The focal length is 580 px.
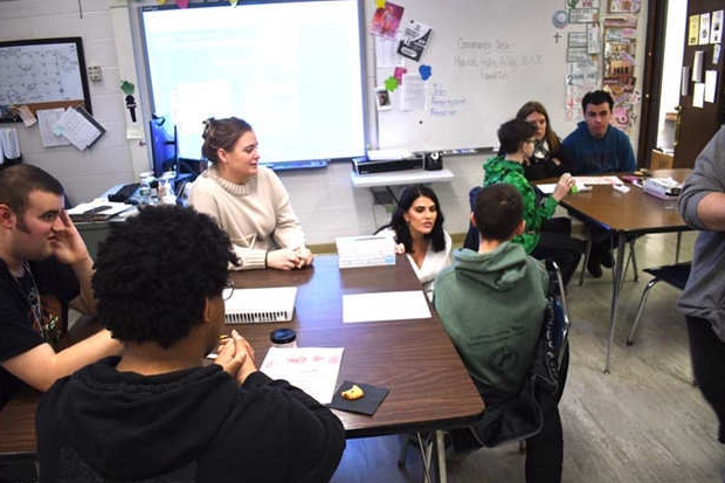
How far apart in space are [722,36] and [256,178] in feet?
12.9

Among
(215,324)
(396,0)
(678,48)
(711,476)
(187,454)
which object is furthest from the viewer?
(678,48)

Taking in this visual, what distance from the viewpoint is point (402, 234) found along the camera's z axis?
2.55m

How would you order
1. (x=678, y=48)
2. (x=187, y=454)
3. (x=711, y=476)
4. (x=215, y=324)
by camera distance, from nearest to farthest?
(x=187, y=454)
(x=215, y=324)
(x=711, y=476)
(x=678, y=48)

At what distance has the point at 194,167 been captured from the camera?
4.18 metres

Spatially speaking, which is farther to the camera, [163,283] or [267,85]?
[267,85]

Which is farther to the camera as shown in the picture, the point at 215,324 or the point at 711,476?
the point at 711,476

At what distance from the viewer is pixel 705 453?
2.20m

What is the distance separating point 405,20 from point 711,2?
8.06 feet

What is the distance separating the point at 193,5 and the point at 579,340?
3.33 meters

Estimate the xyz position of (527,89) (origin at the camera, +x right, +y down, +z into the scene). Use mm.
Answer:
(1264, -1162, 4468)

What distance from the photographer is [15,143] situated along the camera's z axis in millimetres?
4301

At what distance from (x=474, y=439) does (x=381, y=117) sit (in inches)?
123

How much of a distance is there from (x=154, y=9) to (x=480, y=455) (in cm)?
360

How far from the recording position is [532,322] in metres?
1.73

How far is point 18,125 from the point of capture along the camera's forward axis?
169 inches

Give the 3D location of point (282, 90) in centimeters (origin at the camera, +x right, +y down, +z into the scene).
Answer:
(-60, -112, 434)

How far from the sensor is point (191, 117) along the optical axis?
4.33 m

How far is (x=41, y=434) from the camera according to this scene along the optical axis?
900mm

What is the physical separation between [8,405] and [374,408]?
2.84ft

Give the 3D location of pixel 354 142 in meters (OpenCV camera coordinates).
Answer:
(-0.06, -0.77, 4.49)

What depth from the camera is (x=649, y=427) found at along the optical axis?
2371 mm
